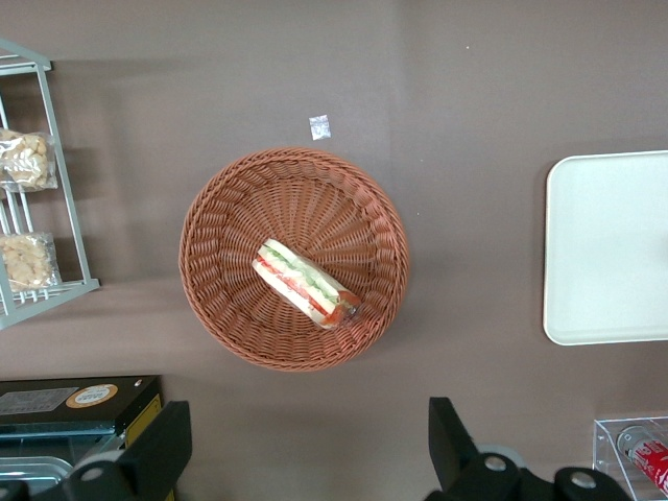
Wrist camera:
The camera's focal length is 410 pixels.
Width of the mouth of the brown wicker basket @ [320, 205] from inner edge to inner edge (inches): 10.8 inches
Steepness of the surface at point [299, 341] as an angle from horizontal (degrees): 54 degrees
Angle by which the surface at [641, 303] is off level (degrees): 1 degree
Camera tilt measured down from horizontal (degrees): 81 degrees
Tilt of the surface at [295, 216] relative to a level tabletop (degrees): 4 degrees
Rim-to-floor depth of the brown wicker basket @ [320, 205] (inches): 1.8 inches
